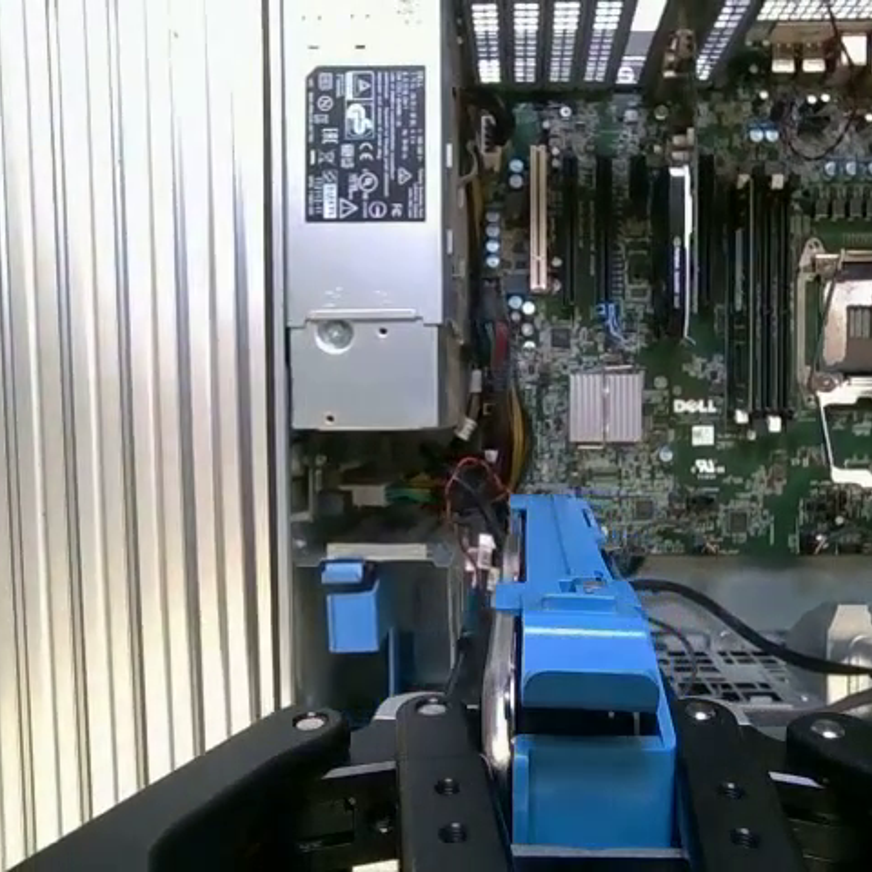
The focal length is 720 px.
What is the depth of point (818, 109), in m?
0.43
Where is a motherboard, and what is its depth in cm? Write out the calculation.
Pixel: (753, 277)
Edge pixels: (747, 77), (747, 553)
Size in pixels = 553 - 77 = 476 px
Actual size ≈ 29.3 cm
Depth = focal length × actual size / size in pixels = 720 × 29.3 / 476 = 44.3 cm
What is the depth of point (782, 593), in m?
0.46
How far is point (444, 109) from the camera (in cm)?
30.5
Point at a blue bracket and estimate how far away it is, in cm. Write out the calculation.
Pixel: (587, 791)
Edge pixels: (517, 678), (657, 666)
Size in pixels = √((657 - 517)² + (678 - 666)²) = 141 px
Actual size ≈ 1.9 cm
Depth = focal length × actual size / size in pixels = 720 × 1.9 / 141 = 9.7 cm
